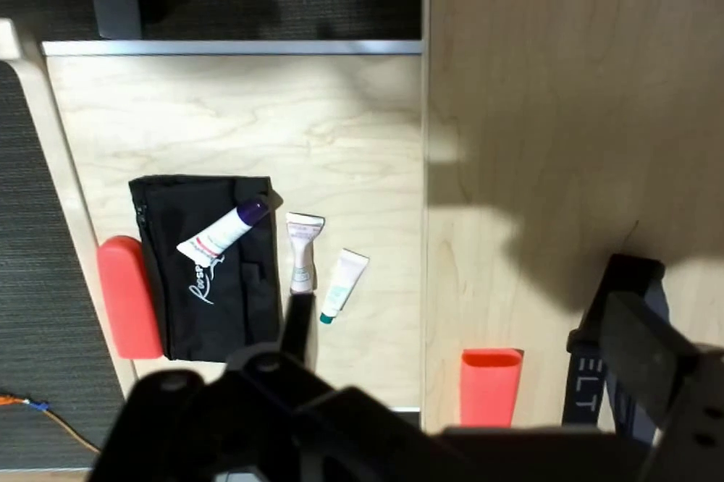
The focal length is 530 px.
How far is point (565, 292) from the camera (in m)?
0.364
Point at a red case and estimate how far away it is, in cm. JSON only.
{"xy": [120, 263], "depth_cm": 42.4}
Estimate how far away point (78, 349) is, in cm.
140.4
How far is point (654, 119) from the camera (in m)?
0.302
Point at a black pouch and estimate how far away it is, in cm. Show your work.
Position in the image: (217, 301)
Edge pixels: (147, 272), (275, 260)
Size in the image = sqrt((275 - 147)^2 + (272 - 260)^2) = 129 px
Real size ≈ 10.2 cm
Distance from the camera = focal length * real size / size in the image = 530 * 10.2 / 129 = 41.9 cm
